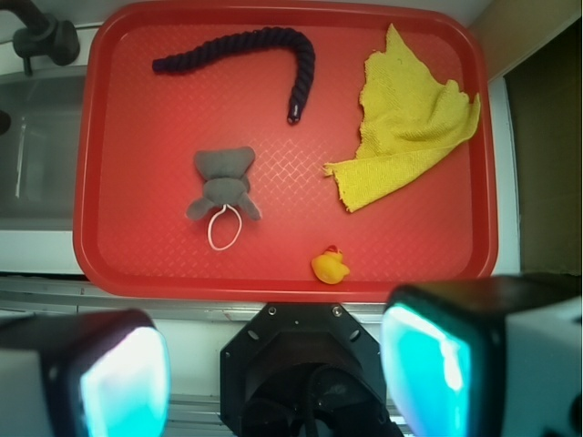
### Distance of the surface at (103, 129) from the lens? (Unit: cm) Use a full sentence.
The distance from the camera to the surface at (103, 129) is 29.8 cm.

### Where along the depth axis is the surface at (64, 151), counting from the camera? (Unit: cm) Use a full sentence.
The surface at (64, 151) has a depth from the camera of 29.9 cm.

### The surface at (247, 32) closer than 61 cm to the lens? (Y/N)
Y.

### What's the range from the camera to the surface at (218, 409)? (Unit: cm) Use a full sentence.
The surface at (218, 409) has a depth from the camera of 27.6 cm.

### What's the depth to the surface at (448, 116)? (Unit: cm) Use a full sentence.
From the viewpoint of this photo, the surface at (448, 116) is 29.3 cm away.

